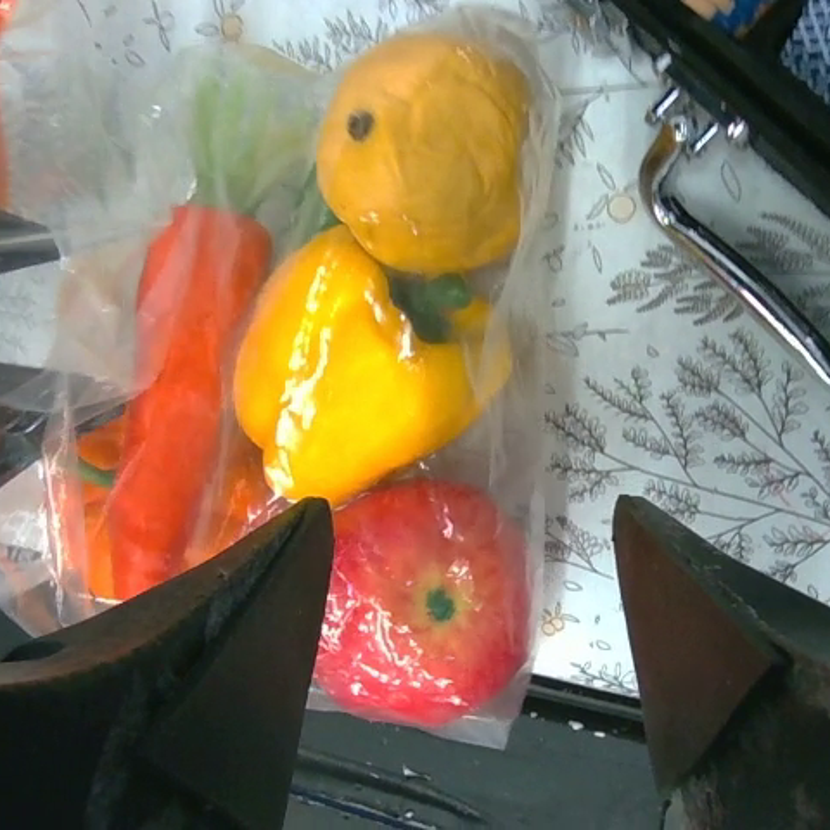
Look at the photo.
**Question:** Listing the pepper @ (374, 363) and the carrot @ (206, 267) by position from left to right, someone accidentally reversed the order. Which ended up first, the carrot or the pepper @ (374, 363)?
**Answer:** The pepper.

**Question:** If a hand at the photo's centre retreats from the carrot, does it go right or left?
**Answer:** Right.

